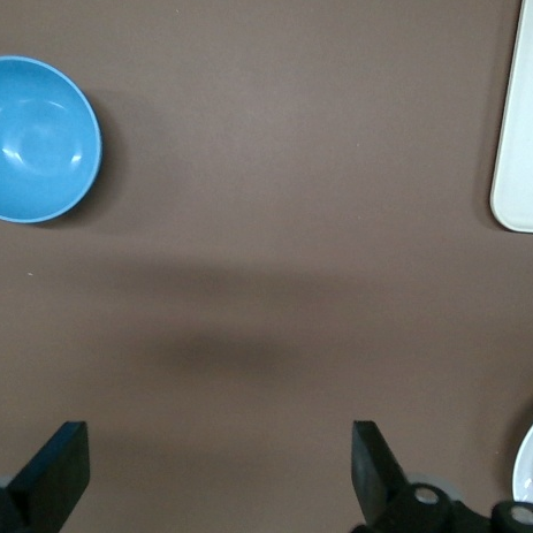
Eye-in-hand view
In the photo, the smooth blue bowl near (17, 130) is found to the left of the gripper.
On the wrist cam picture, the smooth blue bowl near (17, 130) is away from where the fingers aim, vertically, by one hundred fifty-nine millimetres up.
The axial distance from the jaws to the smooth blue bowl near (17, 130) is two hundred fifty millimetres.
